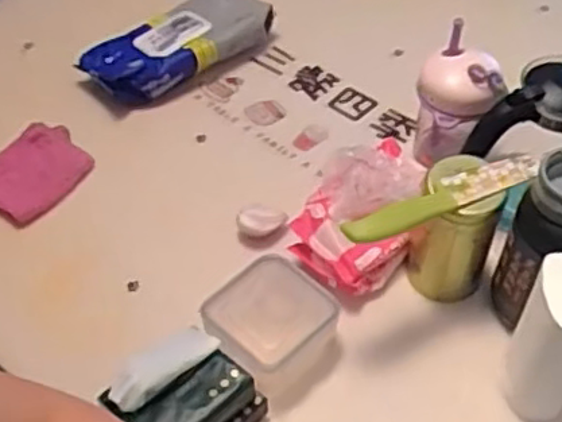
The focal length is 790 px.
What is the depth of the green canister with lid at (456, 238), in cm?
82.2
